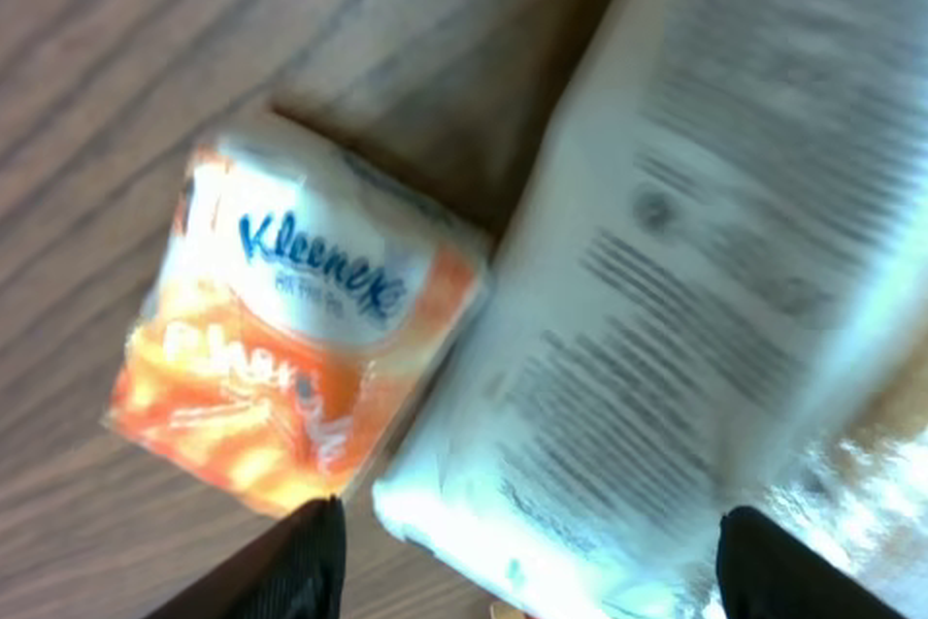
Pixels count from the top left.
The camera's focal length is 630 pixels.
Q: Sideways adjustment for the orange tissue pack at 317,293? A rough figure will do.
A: Maybe 4 cm left.
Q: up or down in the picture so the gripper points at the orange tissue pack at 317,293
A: Camera frame says up.
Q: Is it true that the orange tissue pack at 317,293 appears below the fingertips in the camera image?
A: No.
